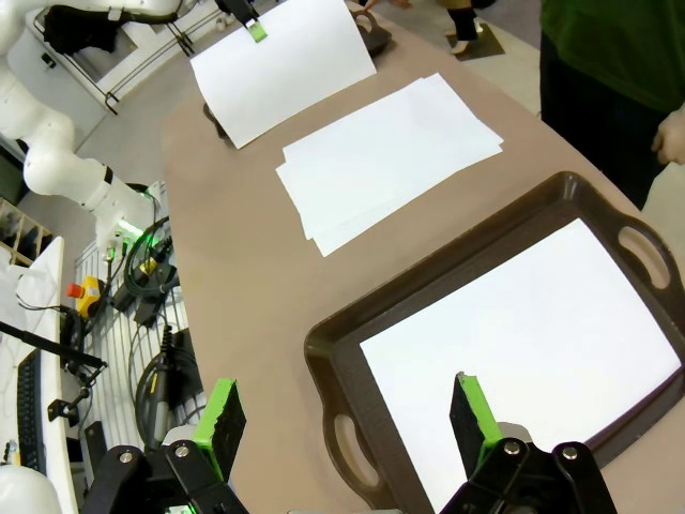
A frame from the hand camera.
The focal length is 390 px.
Q1. the depth at the spot at pixel (421, 450) (inches)?
A1. 13.8

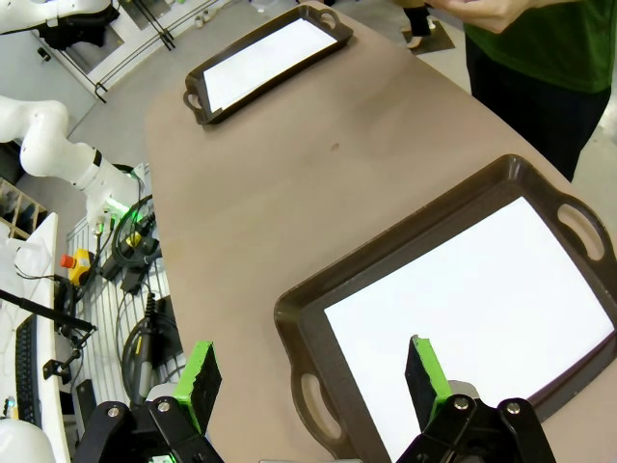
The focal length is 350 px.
Q2. the depth at the spot at pixel (546, 358) (inches)?
A2. 11.9

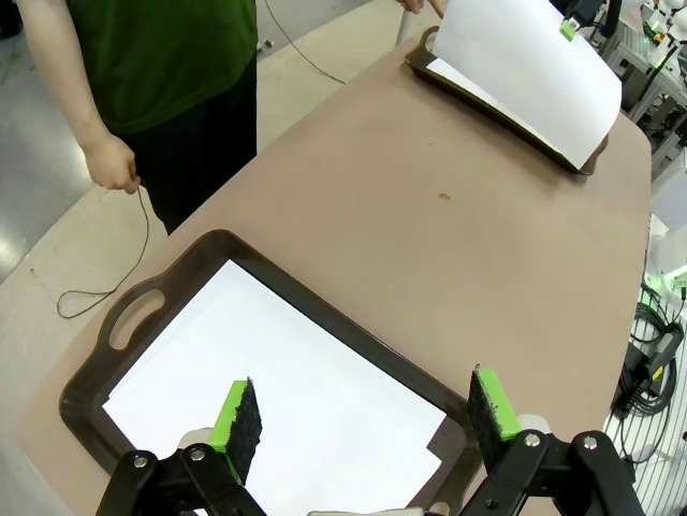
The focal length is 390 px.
Q3. the depth at the spot at pixel (526, 231) (inches)?
A3. 20.3

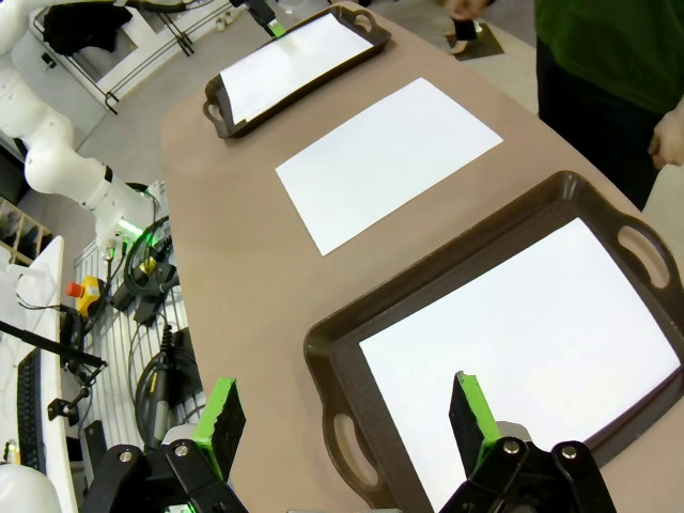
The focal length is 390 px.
Q4. the depth at the spot at pixel (286, 214) (inches)?
A4. 22.3

